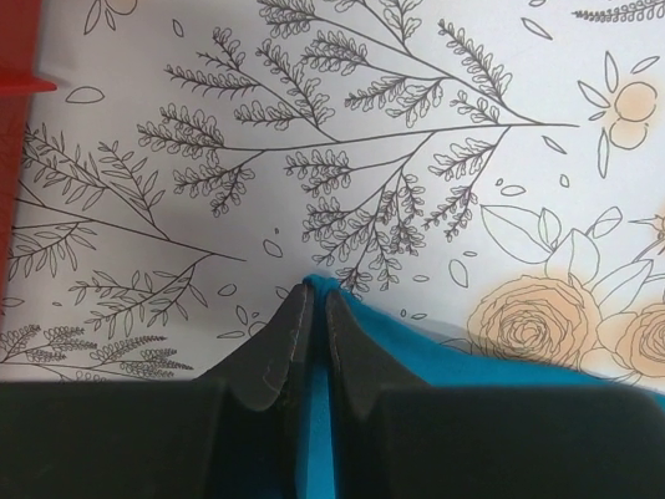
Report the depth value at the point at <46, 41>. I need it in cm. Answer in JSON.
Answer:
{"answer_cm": 13.1}
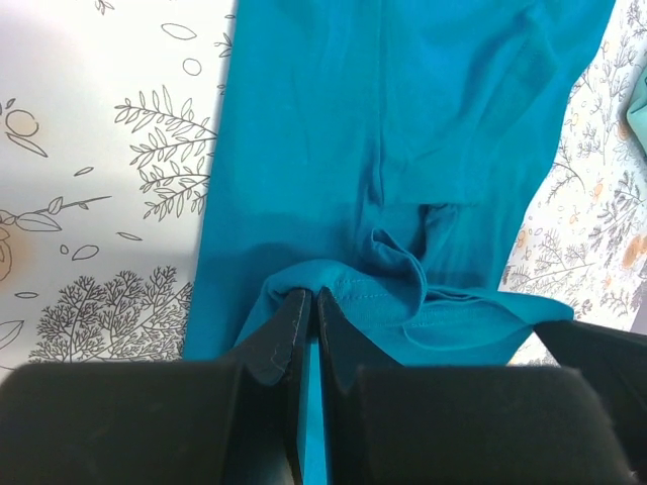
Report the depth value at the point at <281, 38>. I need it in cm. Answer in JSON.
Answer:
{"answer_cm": 14.8}
